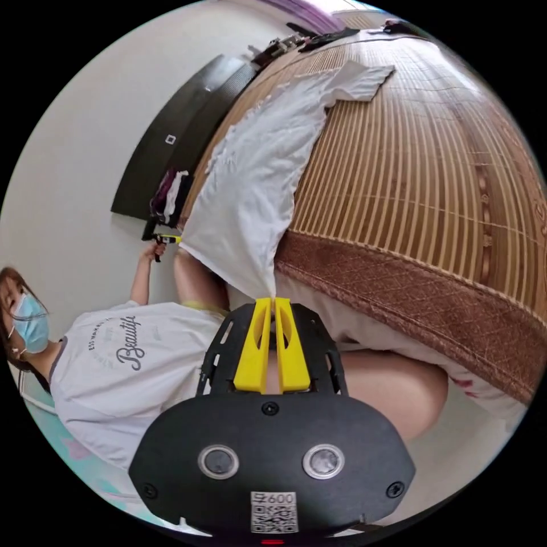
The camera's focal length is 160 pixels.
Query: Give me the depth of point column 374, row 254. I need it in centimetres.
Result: 12.7 centimetres
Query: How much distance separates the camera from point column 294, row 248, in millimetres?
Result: 210 millimetres
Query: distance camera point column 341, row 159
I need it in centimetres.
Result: 16.8 centimetres
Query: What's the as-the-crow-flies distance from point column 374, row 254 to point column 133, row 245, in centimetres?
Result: 157.2 centimetres
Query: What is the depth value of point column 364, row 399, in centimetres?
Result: 10.9 centimetres
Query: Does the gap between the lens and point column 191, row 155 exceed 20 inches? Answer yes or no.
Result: yes
